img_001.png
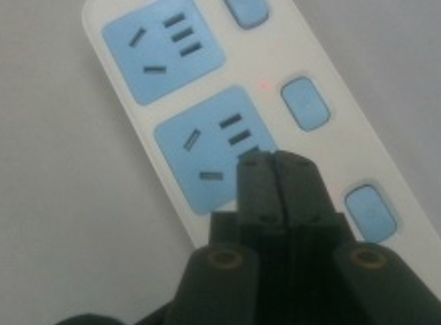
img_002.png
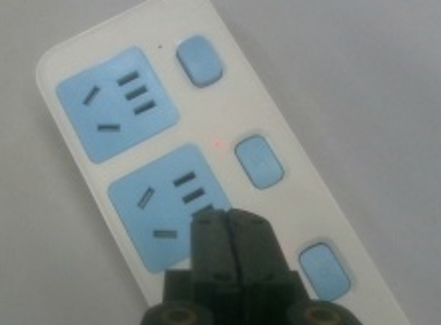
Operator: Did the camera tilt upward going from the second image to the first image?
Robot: no
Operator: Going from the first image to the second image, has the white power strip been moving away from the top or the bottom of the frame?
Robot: the top
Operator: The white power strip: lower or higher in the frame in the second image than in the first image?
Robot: lower
